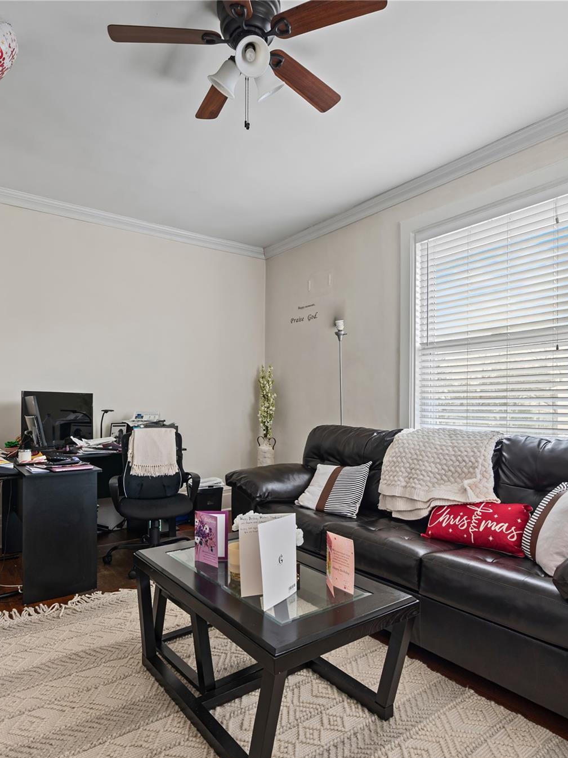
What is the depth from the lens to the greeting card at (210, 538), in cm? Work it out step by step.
Edges: (213, 511), (211, 566)
True size across the line of sight ≈ 21.5 cm
Apparent size = √((213 − 211)² + (566 − 511)²) = 55 px
Focal length ≈ 450 px
Distance = focal length × true size / apparent size = 450 × 21.5 / 55 = 175.9 cm
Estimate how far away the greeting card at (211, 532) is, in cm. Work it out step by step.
Edges: (209, 510), (209, 563)
True size across the line of sight ≈ 21.1 cm
Apparent size = 563 − 510 = 53 px
Distance = focal length × true size / apparent size = 450 × 21.1 / 53 = 179.2 cm
